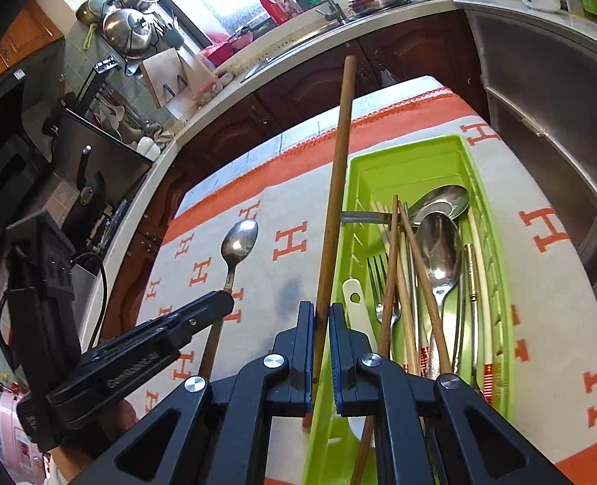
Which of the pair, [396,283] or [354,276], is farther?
[354,276]

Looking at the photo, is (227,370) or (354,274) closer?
(354,274)

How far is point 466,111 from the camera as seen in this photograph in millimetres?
261

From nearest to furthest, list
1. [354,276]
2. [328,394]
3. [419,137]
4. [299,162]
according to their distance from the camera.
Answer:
[328,394]
[354,276]
[419,137]
[299,162]

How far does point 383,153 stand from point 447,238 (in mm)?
110

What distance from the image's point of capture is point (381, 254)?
0.719 feet

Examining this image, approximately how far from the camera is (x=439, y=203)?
19.8 cm

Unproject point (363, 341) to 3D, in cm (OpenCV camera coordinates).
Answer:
(2.5, 3.8, 9.1)

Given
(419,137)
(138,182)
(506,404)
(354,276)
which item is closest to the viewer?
(506,404)

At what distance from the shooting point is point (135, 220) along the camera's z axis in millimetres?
607

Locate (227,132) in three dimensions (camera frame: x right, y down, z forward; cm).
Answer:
(-26.0, -39.2, 83.1)

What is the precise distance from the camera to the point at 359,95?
28.02 inches

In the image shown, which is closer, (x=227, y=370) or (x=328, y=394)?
(x=328, y=394)

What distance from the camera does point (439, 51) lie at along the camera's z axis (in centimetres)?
54.6

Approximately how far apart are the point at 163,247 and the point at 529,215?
65.5 cm

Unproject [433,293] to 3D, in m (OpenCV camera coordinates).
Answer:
(0.094, 0.035, 0.158)

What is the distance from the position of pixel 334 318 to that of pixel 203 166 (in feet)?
3.216

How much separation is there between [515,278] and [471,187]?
8.6 cm

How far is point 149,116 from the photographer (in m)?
0.900

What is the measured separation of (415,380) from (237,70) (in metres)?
1.428

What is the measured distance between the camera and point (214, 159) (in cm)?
91.8

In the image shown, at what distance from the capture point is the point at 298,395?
0.068 m

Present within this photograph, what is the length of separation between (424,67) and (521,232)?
0.750 meters
